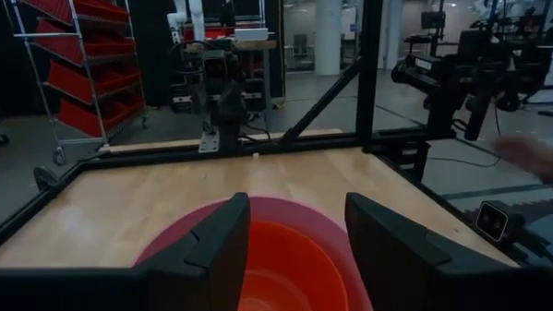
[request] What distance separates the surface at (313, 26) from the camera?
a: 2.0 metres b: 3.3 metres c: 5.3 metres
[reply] c
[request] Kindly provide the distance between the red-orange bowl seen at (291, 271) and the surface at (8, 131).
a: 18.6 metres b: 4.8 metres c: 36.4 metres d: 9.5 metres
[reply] b
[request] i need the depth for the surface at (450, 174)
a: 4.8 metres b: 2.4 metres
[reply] b
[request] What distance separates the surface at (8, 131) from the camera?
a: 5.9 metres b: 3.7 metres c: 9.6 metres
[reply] b
